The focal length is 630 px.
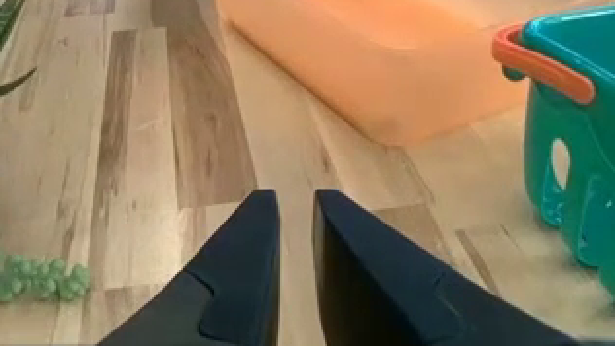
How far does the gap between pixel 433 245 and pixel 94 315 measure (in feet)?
0.519

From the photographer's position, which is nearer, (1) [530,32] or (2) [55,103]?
(1) [530,32]

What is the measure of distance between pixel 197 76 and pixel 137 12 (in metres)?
0.130

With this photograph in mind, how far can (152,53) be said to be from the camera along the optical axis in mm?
461

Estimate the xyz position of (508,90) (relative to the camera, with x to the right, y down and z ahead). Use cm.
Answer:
(12.0, -5.1, 39.0)

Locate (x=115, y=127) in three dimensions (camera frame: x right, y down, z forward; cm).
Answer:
(-12.0, -2.8, 38.2)

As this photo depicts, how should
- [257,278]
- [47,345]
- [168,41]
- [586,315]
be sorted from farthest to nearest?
[168,41] > [586,315] > [47,345] > [257,278]

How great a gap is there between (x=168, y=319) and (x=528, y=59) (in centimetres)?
23.2

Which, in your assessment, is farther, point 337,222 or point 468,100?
point 468,100

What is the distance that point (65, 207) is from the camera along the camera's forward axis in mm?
324

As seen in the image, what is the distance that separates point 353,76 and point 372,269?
0.295m

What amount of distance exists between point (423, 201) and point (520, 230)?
4.8 cm

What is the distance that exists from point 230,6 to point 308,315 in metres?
0.286

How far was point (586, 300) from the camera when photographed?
0.290 metres

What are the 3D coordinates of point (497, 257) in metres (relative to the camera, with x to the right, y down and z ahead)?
(0.087, 0.038, 0.308)

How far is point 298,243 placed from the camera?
1.011 ft

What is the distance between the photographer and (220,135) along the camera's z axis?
0.378m

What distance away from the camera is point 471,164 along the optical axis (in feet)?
1.187

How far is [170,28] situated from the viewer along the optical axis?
0.494m

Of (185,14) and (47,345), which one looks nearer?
(47,345)

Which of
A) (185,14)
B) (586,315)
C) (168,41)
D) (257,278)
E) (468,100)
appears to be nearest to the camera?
(257,278)

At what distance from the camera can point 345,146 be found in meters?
0.372

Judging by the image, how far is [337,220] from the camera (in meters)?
0.093
